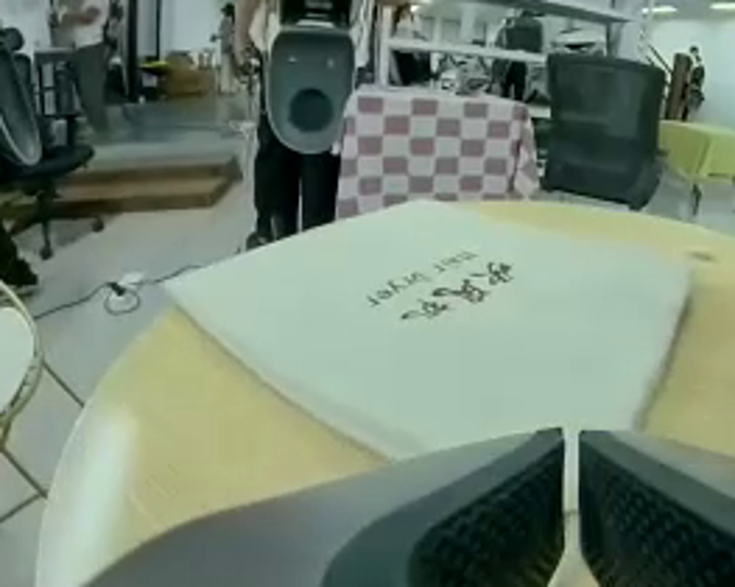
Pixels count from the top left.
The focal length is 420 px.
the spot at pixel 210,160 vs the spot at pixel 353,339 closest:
spot at pixel 353,339
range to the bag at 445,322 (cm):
26.3
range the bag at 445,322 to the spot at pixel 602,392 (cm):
10.4
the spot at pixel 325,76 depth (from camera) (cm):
154.2
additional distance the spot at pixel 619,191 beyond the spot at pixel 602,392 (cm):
128.4
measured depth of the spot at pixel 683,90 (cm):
456.0
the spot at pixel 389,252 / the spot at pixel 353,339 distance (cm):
11.0
